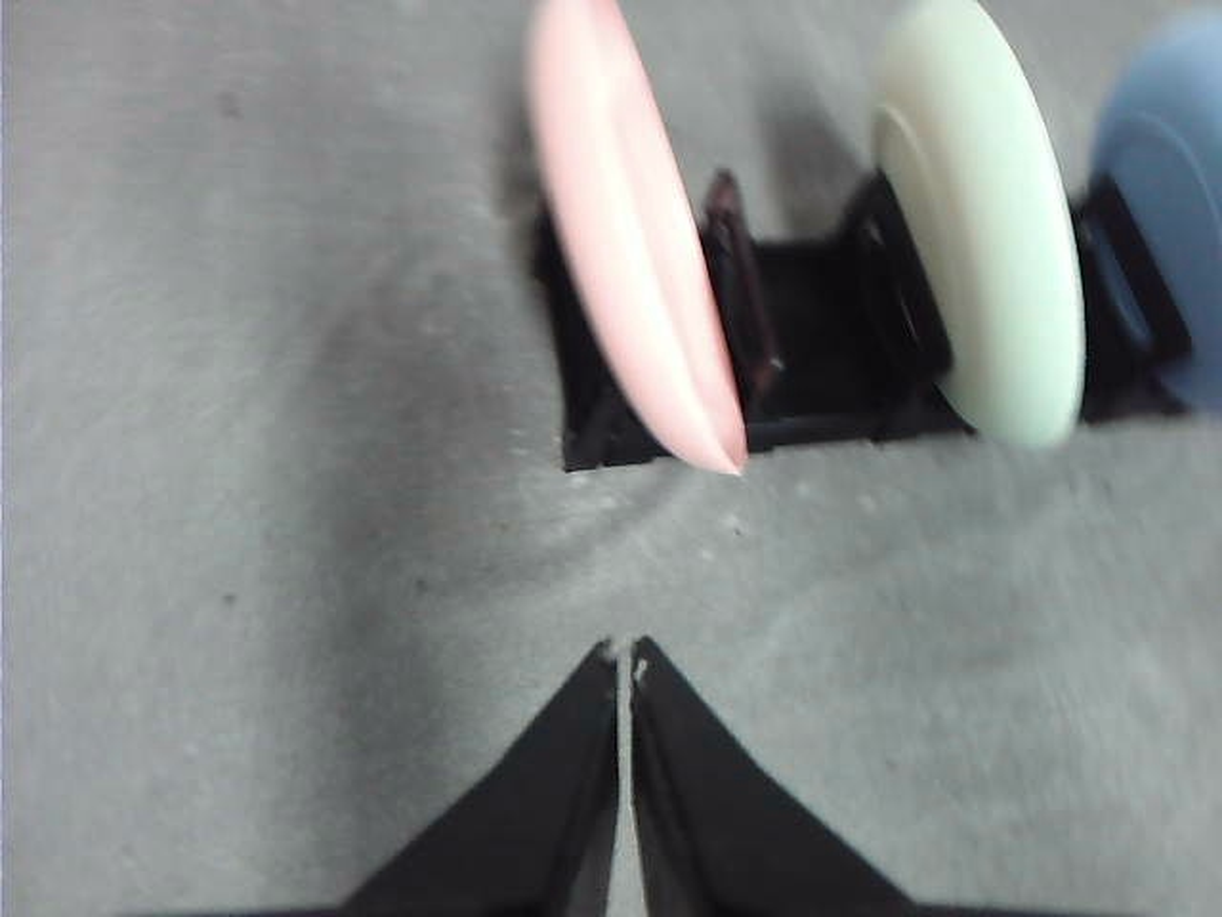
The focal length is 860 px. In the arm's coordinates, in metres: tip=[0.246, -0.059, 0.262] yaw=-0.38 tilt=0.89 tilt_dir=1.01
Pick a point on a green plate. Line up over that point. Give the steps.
Green plate: pixel (984, 230)
Spot straight below the gripper: (496, 841)
Error right in the image ~ 0.144 m
Error up in the image ~ 0.182 m
Image right, in the arm's axes = (cos(yaw), sin(yaw)) = (cos(-0.38), sin(-0.38)) = (0.929, -0.371)
Image up, in the arm's axes = (-sin(yaw), cos(yaw)) = (0.371, 0.929)
Move = error right * image right + error up * image up = 0.144 * (0.929, -0.371) + 0.182 * (0.371, 0.929) = (0.201, 0.116) m
New position = tip + move = (0.246, -0.059) + (0.201, 0.116) = (0.447, 0.057) m
Distance to move = sqrt(0.201**2 + 0.116**2) = 0.232 m
Already lined up (within 0.02 m)? 0.232 >= 0.02, so no
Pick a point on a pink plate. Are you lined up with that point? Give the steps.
Pink plate: pixel (631, 230)
Spot straight below the gripper: (496, 841)
Error right in the image ~ 0.016 m
Error up in the image ~ 0.152 m
Image right, in the arm's axes = (cos(yaw), sin(yaw)) = (cos(-0.38), sin(-0.38)) = (0.929, -0.371)
Image up, in the arm's axes = (-sin(yaw), cos(yaw)) = (0.371, 0.929)
Move = error right * image right + error up * image up = 0.016 * (0.929, -0.371) + 0.152 * (0.371, 0.929) = (0.071, 0.135) m
New position = tip + move = (0.246, -0.059) + (0.071, 0.135) = (0.317, 0.076) m
Distance to move = sqrt(0.071**2 + 0.135**2) = 0.153 m
Lined up (within 0.02 m)? 0.153 >= 0.02, so no
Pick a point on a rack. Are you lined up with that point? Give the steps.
Rack: pixel (841, 373)
Spot straight below the gripper: (496, 841)
Error right in the image ~ 0.158 m
Error up in the image ~ 0.219 m
Image right, in the arm's axes = (cos(yaw), sin(yaw)) = (cos(-0.38), sin(-0.38)) = (0.929, -0.371)
Image up, in the arm's axes = (-sin(yaw), cos(yaw)) = (0.371, 0.929)
Move = error right * image right + error up * image up = 0.158 * (0.929, -0.371) + 0.219 * (0.371, 0.929) = (0.228, 0.145) m
New position = tip + move = (0.246, -0.059) + (0.228, 0.145) = (0.474, 0.086) m
Distance to move = sqrt(0.228**2 + 0.145**2) = 0.270 m
Lined up (within 0.02 m)? 0.270 >= 0.02, so no
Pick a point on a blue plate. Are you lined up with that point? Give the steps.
Blue plate: pixel (1165, 230)
Spot straight below the gripper: (496, 841)
Error right in the image ~ 0.289 m
Error up in the image ~ 0.260 m
Image right, in the arm's axes = (cos(yaw), sin(yaw)) = (cos(-0.38), sin(-0.38)) = (0.929, -0.371)
Image up, in the arm's axes = (-sin(yaw), cos(yaw)) = (0.371, 0.929)
Move = error right * image right + error up * image up = 0.289 * (0.929, -0.371) + 0.260 * (0.371, 0.929) = (0.365, 0.134) m
New position = tip + move = (0.246, -0.059) + (0.365, 0.134) = (0.611, 0.075) m
Distance to move = sqrt(0.365**2 + 0.134**2) = 0.389 m
Lined up (within 0.02 m)? 0.389 >= 0.02, so no
